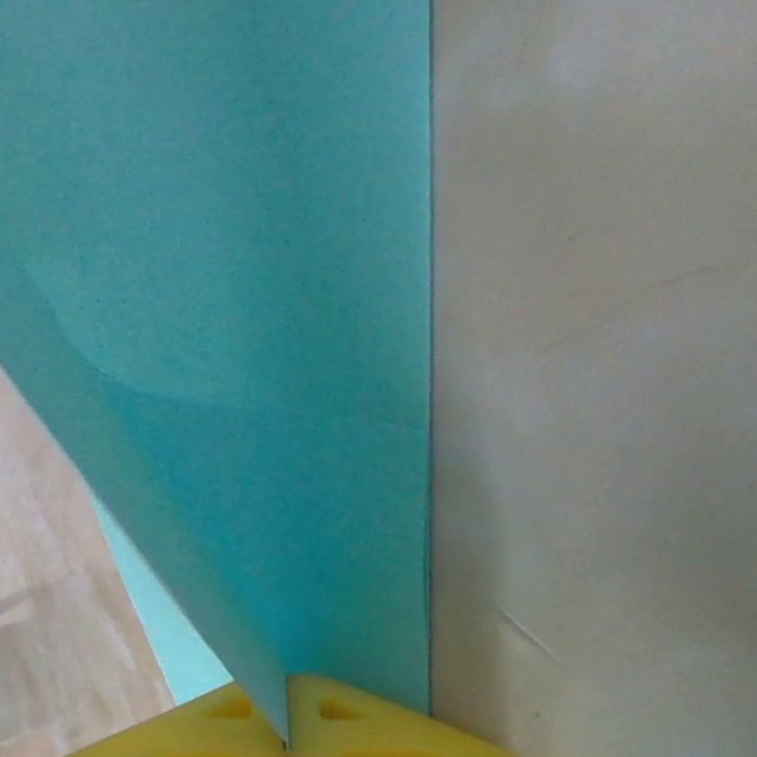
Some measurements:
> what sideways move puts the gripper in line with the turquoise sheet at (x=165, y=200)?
left 1.4 centimeters
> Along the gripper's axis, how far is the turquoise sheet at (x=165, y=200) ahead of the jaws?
1.9 centimeters
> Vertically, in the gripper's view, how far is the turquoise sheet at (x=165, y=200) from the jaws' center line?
up 6.2 centimeters
